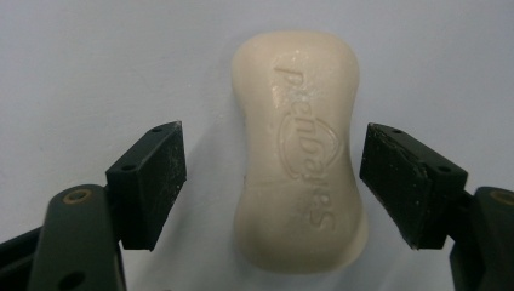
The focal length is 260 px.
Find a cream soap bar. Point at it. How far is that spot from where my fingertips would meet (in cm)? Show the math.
Where the fingertips would meet: pixel (268, 134), depth ≈ 10.8 cm
Cream soap bar: pixel (301, 224), depth ≈ 9.1 cm
Ahead = object depth − fingertip depth = 9.1 − 10.8 = -1.7 cm
Right of the fingertips ≈ 1.1 cm
Down from the fingertips ≈ 3.2 cm
Straight-line distance = √(ahead² + right² + down²) = √((-1.7)² + 1.1² + 3.2²) = 3.8 cm
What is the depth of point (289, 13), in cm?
12.8
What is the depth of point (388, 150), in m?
0.09
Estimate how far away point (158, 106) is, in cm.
12.2
